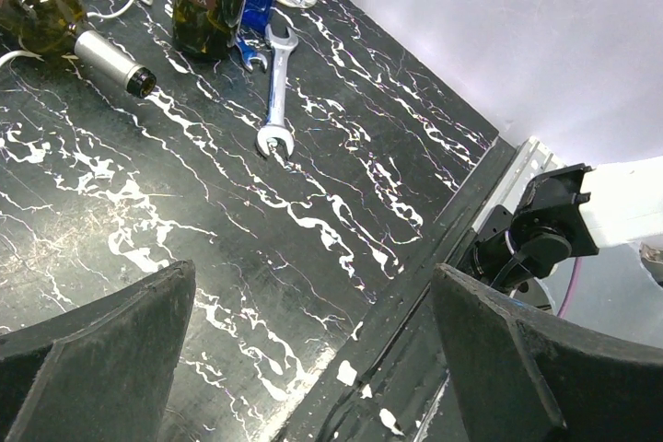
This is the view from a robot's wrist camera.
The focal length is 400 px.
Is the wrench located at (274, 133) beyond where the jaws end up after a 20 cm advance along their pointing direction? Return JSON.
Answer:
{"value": true}
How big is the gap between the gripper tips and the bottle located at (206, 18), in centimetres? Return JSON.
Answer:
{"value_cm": 38}
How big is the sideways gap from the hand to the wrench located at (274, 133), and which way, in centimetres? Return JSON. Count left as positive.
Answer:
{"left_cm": 5}
